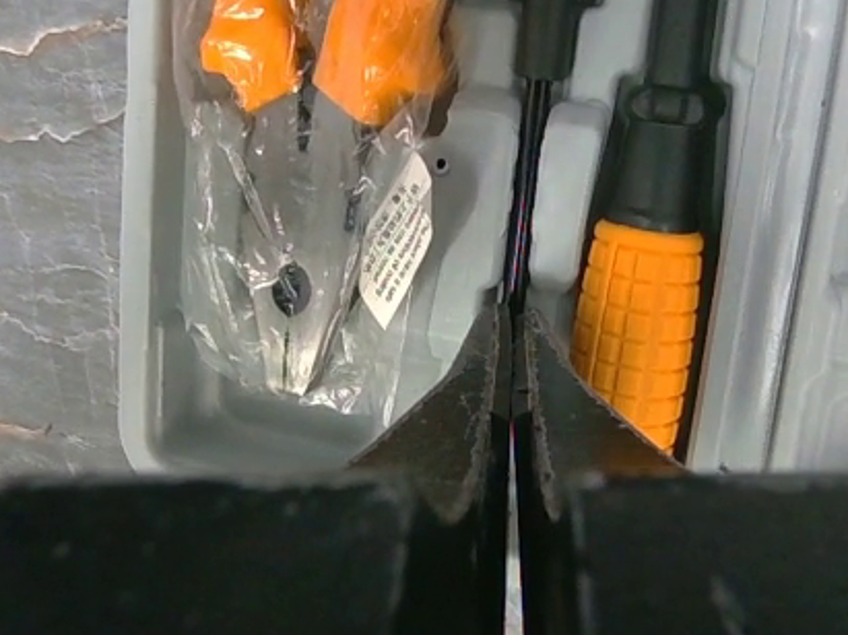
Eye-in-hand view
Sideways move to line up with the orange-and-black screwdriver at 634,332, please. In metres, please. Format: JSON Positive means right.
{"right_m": 0.021}

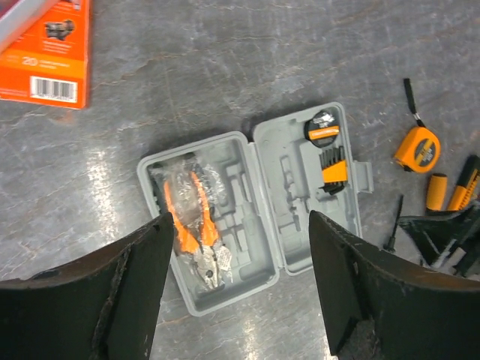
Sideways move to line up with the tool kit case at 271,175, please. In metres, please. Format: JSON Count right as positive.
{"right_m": 0.035}

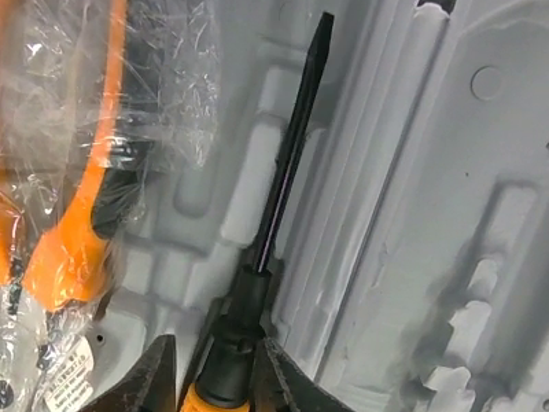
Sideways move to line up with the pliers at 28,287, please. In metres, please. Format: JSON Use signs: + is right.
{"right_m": -0.054}

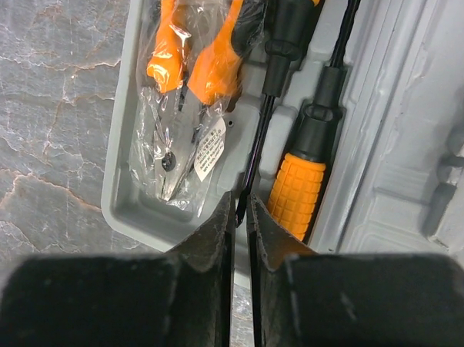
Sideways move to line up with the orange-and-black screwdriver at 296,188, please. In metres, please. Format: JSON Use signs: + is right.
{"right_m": 0.025}

